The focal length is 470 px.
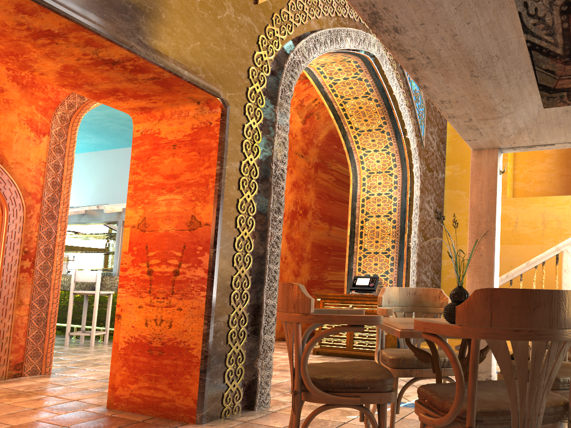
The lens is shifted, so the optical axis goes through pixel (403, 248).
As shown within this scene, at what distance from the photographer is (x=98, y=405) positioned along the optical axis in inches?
172

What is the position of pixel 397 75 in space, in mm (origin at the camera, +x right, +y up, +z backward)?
(-91, 2756, -7584)

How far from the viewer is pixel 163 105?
4.23m

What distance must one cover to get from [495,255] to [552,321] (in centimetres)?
233

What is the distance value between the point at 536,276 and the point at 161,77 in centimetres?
737

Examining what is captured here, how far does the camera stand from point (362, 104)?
7569mm

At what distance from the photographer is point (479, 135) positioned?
13.2 feet

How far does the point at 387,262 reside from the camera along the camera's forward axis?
26.7ft

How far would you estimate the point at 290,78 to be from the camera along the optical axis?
4.78 m

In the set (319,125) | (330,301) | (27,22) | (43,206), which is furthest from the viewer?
(319,125)

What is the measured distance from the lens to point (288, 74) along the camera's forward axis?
4.73 m

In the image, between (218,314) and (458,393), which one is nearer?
(458,393)

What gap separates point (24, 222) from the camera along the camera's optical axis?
5.50 m

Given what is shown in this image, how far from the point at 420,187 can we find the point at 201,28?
529 centimetres

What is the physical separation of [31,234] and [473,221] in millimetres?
5176

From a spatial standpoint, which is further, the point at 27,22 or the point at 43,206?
the point at 43,206

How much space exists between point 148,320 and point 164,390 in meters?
0.64

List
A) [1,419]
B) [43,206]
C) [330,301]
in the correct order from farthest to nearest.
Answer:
[330,301] → [43,206] → [1,419]

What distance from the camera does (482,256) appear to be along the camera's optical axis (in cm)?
431

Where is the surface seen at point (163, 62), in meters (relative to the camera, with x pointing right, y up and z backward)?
(-1.77, 1.37, -3.49)

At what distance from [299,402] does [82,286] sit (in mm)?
8958

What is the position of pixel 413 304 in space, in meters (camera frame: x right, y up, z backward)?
(0.12, -0.49, -4.10)
